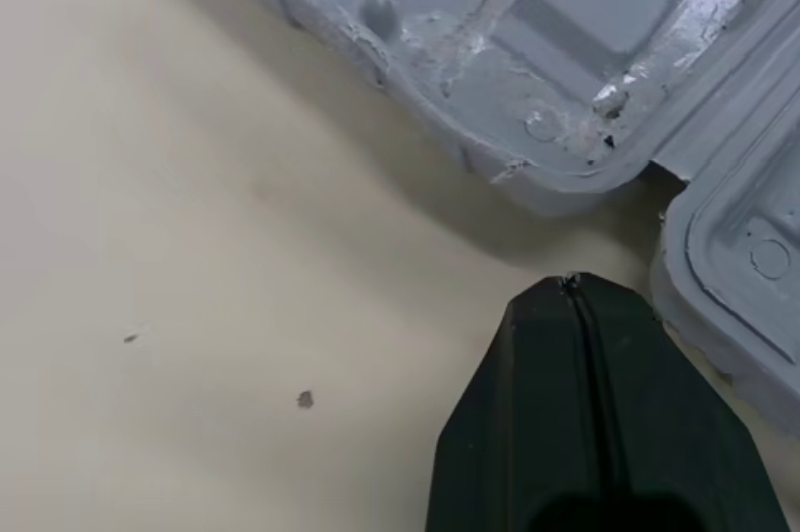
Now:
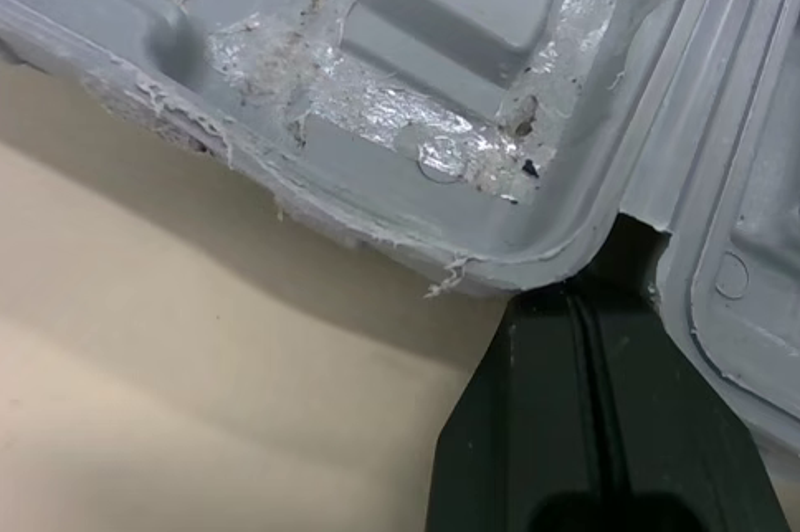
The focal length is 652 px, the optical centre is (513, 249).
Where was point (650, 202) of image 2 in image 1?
moved
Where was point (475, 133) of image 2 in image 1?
moved
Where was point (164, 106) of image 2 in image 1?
moved
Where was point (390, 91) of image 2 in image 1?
moved
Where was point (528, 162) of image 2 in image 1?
moved
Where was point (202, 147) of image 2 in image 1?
moved
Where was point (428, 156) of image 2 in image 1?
moved
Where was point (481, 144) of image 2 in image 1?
moved
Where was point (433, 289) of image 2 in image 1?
moved
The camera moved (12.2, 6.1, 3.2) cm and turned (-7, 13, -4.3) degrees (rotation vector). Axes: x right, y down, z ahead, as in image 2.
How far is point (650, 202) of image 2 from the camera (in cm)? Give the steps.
Match in image 1: it moved, so can't triangulate
Depth ~ 8.9 cm
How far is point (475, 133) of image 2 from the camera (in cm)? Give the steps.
Match in image 1: it moved, so can't triangulate
Depth ~ 10.1 cm
